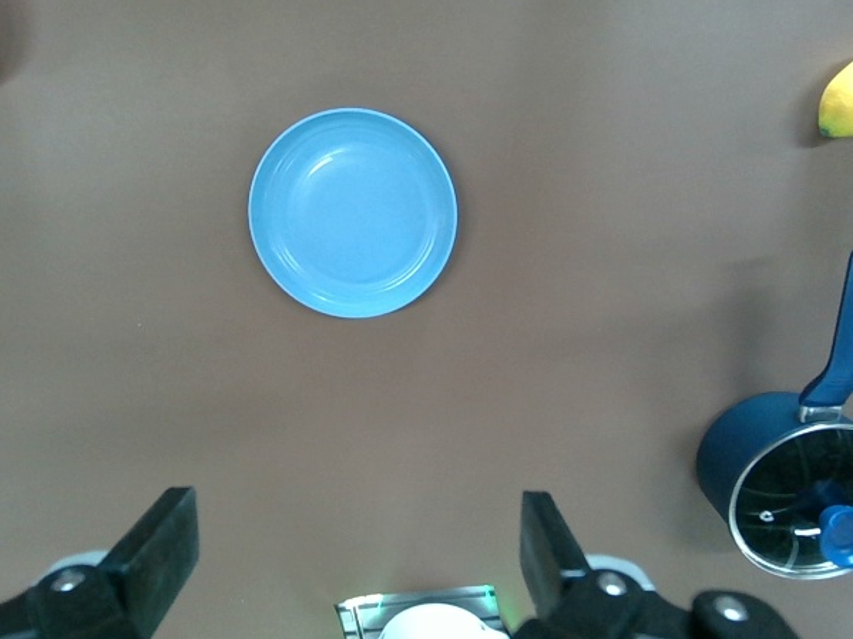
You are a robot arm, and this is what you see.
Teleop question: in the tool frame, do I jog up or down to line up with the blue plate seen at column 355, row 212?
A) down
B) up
B)
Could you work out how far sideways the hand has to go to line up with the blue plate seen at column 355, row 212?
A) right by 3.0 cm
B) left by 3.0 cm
B)
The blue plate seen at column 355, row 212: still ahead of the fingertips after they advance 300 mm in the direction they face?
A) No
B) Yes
B)
